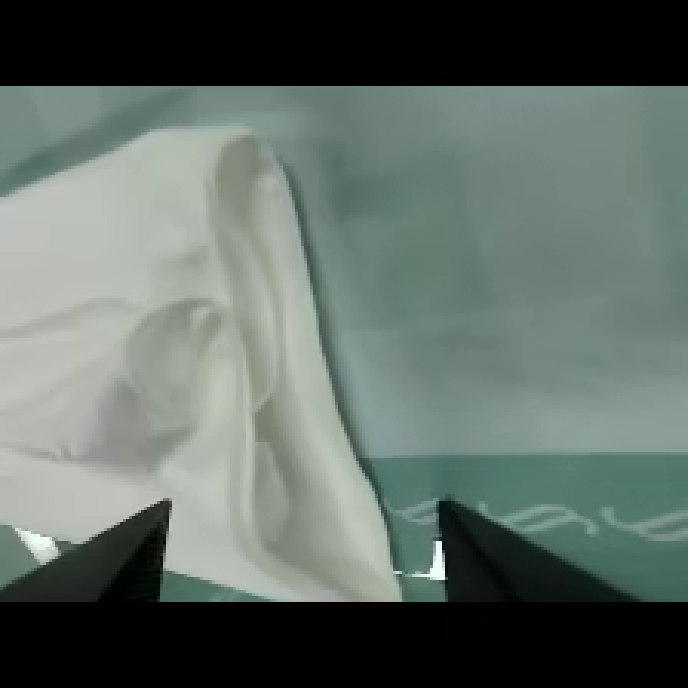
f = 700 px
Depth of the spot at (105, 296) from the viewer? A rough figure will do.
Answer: About 27 cm
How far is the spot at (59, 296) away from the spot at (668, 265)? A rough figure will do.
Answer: About 22 cm
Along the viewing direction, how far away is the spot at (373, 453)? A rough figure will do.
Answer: About 24 cm
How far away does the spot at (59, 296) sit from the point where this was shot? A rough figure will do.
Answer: About 29 cm
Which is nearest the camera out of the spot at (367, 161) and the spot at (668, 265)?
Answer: The spot at (668, 265)
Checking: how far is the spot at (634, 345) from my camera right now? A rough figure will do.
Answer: About 17 cm
